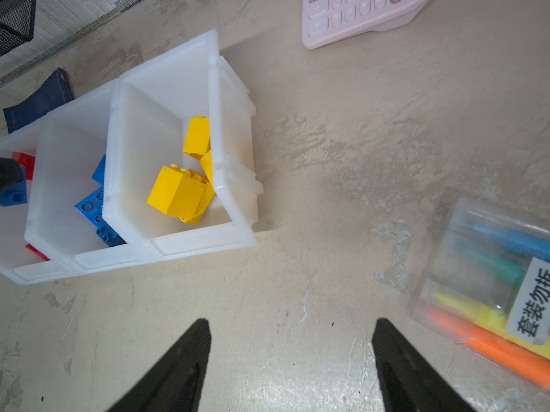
Tell me the distance from the camera to the surface at (x=439, y=107).
1. 3.9 inches
2. 7.7 inches
Answer:
2. 7.7 inches
Tell me the distance from the camera to the surface at (x=79, y=214).
1. 11.9 inches
2. 7.6 inches
Answer:
1. 11.9 inches
Tell me the distance from the camera to the surface at (x=64, y=145).
1. 11.9 inches
2. 6.8 inches
Answer:
1. 11.9 inches
Tell me the distance from the camera to the surface at (x=216, y=128).
1. 3.8 inches
2. 7.5 inches
Answer:
2. 7.5 inches
Tell me the distance from the camera to the surface at (x=479, y=274).
1. 6.1 inches
2. 9.4 inches
3. 14.3 inches
4. 21.8 inches
Answer:
1. 6.1 inches
